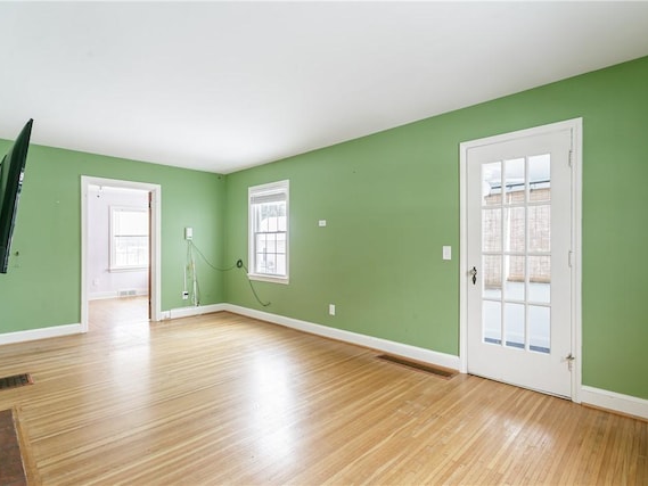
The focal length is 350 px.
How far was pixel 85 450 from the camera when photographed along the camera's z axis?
2085mm

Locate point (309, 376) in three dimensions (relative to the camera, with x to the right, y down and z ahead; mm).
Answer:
(-141, 1257, 3296)

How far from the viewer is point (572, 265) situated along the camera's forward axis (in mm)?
2818

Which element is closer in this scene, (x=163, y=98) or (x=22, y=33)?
(x=22, y=33)

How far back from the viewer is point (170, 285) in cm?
572

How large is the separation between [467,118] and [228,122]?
243 cm

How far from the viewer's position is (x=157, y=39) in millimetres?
2202

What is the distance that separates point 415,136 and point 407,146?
0.44 feet

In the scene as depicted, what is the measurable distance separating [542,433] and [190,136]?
4.36 meters

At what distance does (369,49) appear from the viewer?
2373 millimetres

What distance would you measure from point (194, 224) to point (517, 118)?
496 cm

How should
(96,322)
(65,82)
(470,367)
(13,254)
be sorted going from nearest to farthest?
(65,82) < (470,367) < (13,254) < (96,322)

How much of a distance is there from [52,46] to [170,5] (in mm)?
1025

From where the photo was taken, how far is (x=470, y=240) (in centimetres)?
336

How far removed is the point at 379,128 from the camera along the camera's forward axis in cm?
400

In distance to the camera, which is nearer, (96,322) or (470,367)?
(470,367)

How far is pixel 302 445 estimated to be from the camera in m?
2.17

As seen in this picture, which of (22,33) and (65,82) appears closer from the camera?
(22,33)

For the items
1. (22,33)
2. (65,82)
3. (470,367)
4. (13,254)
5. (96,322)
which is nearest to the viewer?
(22,33)

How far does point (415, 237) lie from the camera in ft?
12.4

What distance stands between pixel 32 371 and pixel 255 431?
2.61 m

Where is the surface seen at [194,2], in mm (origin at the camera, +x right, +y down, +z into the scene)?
(-705, -1303, 1879)

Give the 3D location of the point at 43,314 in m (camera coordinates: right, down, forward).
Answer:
(-3.67, 0.94, 4.48)
